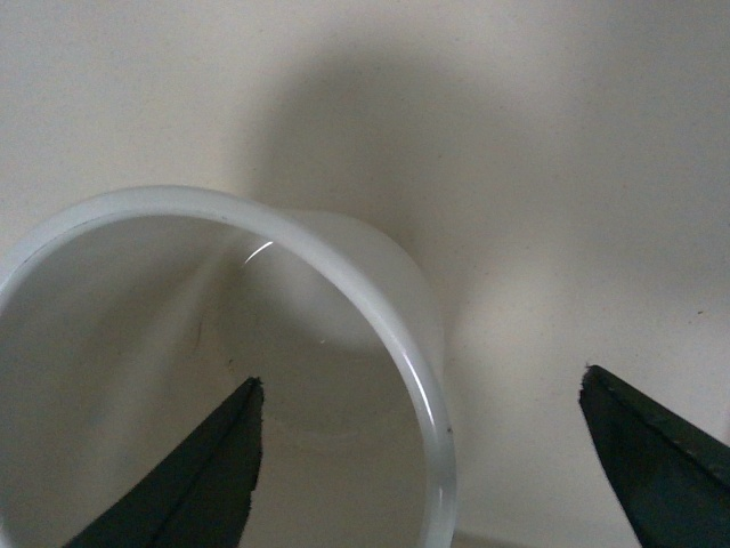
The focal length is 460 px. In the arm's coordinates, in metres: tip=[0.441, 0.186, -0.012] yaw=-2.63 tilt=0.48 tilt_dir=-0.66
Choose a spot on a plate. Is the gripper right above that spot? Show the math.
Plate: at (331, 331)
Spot straight below the gripper: (421, 329)
Gap right in the picture: about -0.031 m
Gap up in the picture: about -0.001 m
Picture right, in the arm's axes = (cos(yaw), sin(yaw)) = (cos(-2.63), sin(-2.63)) = (-0.872, -0.490)
Picture up, in the arm's axes = (-sin(yaw), cos(yaw)) = (0.490, -0.872)
Move = gap right * picture right + gap up * picture up = -0.031 * (-0.872, -0.490) + (-0.001) * (0.490, -0.872) = (0.027, 0.016) m
New position = tip + move = (0.441, 0.186) + (0.027, 0.016) = (0.468, 0.202) m
Length of the move = sqrt(0.027^2 + 0.016^2) = 0.031 m
Lined up (within 0.02 m)? 0.031 >= 0.02, so no
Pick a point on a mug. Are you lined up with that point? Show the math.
Mug: at (376, 285)
Spot straight below the gripper: (421, 329)
Gap right in the picture: about -0.002 m
Gap up in the picture: about 0.023 m
Picture right, in the arm's axes = (cos(yaw), sin(yaw)) = (cos(-2.63), sin(-2.63)) = (-0.872, -0.490)
Picture up, in the arm's axes = (-sin(yaw), cos(yaw)) = (0.490, -0.872)
Move = gap right * picture right + gap up * picture up = -0.002 * (-0.872, -0.490) + 0.023 * (0.490, -0.872) = (0.013, -0.019) m
New position = tip + move = (0.441, 0.186) + (0.013, -0.019) = (0.454, 0.167) m
Length of the move = sqrt(0.013^2 + (-0.019)^2) = 0.023 m
Lined up (within 0.02 m)? 0.023 >= 0.02, so no
